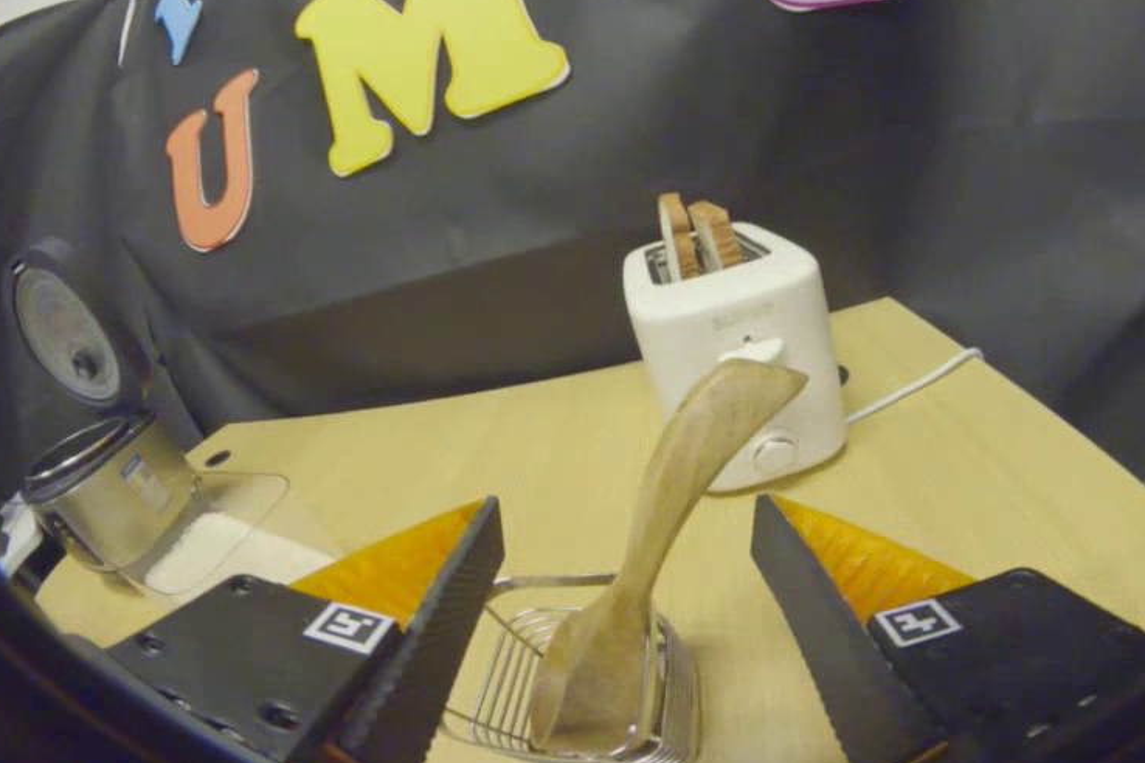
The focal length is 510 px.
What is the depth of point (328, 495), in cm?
45.7
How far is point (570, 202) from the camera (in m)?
0.51
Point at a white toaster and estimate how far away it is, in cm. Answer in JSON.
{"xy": [739, 312], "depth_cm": 29.2}
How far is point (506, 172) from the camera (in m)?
0.51
